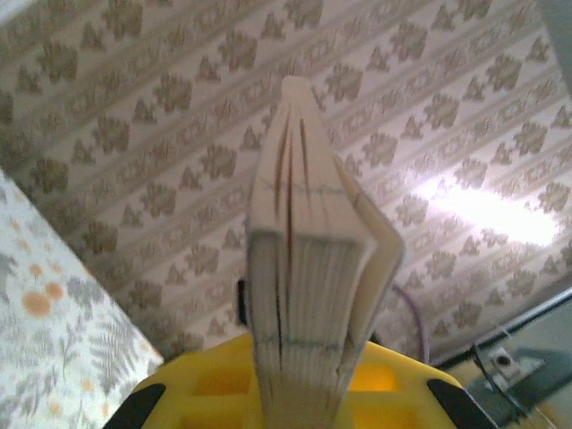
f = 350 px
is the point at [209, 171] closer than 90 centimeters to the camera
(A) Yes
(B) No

(A) Yes

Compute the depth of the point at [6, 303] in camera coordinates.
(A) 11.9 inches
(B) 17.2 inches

(B) 17.2 inches

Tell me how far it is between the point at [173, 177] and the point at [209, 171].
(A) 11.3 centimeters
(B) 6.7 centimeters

(B) 6.7 centimeters

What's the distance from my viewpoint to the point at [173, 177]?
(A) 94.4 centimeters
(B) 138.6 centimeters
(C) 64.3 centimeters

(C) 64.3 centimeters

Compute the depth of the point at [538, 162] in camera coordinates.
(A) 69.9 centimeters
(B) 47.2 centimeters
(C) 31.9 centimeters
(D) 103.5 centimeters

(A) 69.9 centimeters

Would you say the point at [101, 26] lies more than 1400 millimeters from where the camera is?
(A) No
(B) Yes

(A) No

